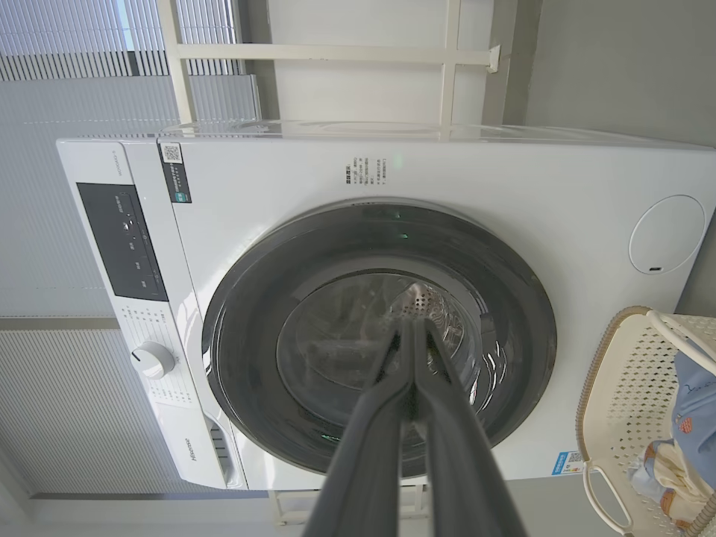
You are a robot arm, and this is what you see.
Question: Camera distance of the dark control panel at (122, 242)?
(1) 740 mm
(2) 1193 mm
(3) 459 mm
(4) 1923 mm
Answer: 3

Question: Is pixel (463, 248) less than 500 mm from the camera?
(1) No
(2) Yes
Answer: 2

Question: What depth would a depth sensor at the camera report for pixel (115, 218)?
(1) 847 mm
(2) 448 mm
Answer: 2

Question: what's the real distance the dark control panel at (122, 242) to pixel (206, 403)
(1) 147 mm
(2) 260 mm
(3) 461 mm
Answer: 2

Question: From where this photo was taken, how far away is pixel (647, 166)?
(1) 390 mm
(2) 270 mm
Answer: 1

